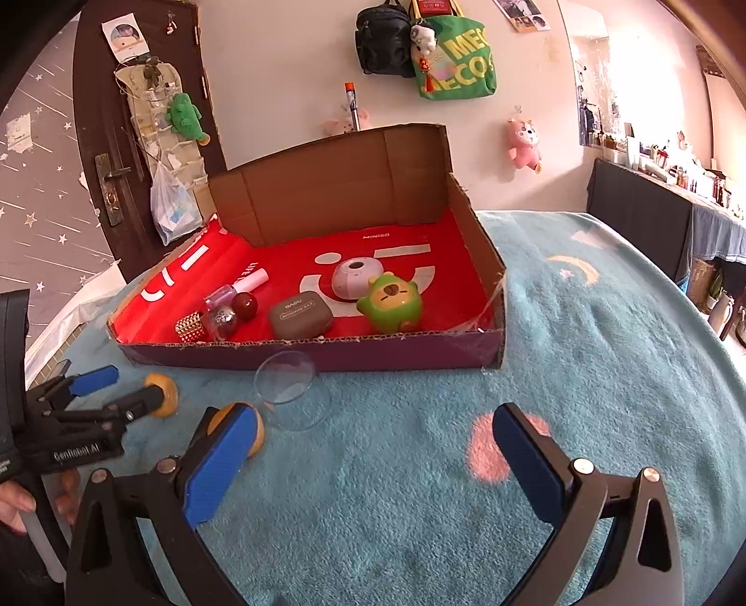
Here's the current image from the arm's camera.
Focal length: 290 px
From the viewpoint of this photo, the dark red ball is 23.9cm away.
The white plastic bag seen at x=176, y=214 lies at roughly 76.2cm from the camera.
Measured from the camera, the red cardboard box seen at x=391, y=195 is 34.4cm away.
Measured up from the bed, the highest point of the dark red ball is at 2.8cm.
